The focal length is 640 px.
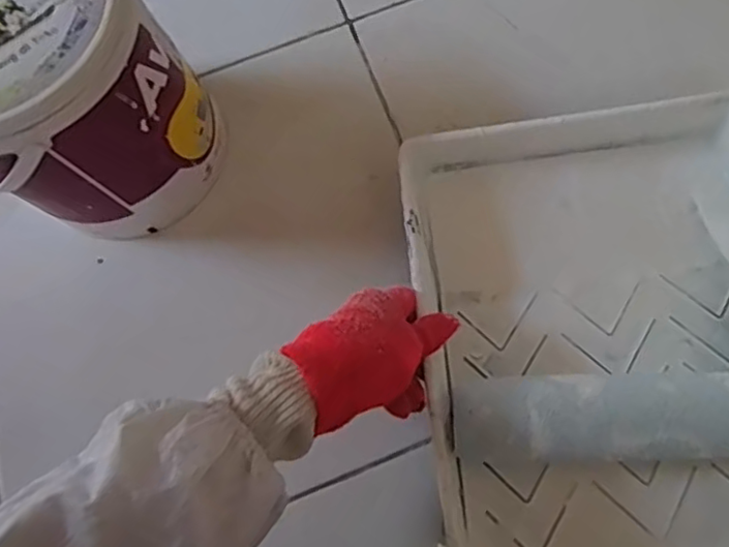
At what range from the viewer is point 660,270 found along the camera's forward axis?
0.49 metres

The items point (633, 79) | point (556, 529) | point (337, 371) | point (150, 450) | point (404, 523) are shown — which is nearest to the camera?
point (150, 450)

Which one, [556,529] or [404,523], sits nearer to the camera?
[556,529]

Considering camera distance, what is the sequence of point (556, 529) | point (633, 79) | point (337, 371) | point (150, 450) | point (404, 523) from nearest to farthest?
point (150, 450) < point (337, 371) < point (556, 529) < point (404, 523) < point (633, 79)

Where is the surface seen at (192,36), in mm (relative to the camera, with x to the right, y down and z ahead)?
(-168, -238, 640)

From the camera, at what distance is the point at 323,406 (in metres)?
0.38

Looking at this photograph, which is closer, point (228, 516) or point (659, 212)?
point (228, 516)

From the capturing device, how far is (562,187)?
0.53 m

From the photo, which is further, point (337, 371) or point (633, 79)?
point (633, 79)

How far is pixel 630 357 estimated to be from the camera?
1.538 ft

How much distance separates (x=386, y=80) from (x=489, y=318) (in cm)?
25.7

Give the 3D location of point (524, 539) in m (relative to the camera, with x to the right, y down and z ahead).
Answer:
(0.112, 0.181, 0.443)

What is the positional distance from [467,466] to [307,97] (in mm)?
358

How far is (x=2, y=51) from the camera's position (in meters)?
0.42

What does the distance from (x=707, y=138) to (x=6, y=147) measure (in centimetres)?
50.9

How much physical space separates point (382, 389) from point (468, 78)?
1.096 feet

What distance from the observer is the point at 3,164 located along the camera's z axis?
45.1cm

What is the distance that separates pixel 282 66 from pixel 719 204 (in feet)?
1.35

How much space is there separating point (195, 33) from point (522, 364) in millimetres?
453

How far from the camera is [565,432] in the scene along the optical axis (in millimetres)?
412

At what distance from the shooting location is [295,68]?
1.992ft

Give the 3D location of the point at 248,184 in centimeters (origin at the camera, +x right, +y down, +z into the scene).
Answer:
(-10.4, -8.4, 59.9)

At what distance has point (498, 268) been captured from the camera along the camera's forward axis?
511 millimetres
